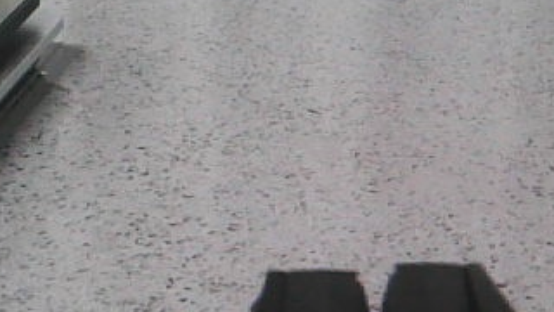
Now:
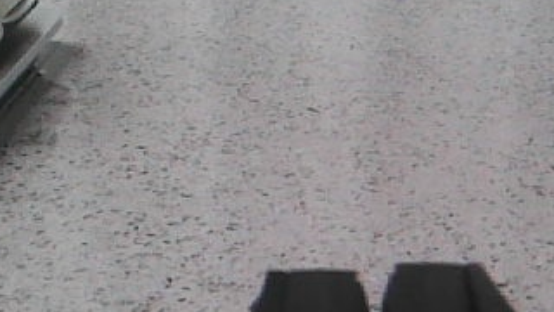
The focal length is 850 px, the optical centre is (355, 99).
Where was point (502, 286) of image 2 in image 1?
[502, 287]
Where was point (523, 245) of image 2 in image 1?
[523, 245]
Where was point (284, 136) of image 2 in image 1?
[285, 137]
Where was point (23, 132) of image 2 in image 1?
[25, 133]
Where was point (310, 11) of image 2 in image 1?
[310, 12]
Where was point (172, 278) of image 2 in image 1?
[173, 278]
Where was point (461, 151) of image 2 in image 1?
[461, 152]
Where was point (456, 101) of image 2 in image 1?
[455, 102]
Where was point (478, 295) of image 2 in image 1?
on the gripper
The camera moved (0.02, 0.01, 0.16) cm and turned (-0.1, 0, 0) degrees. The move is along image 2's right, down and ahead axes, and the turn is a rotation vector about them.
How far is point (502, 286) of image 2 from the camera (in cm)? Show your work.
Match in image 1: (502, 287)
Lens distortion: small
With the camera's turn undone = (502, 287) rotated by (0.1, 0, 0) degrees = (502, 285)
Parallax in y = 285 − 286 = -1 px, too small to triangulate
Estimated depth ≈ 25.5 cm
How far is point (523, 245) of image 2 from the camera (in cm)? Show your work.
Match in image 1: (523, 245)
Lens distortion: small
With the camera's turn undone = (523, 245) rotated by (0.1, 0, 0) degrees = (523, 243)
Parallax in y = 243 − 245 = -2 px, too small to triangulate
Estimated depth ≈ 27.6 cm
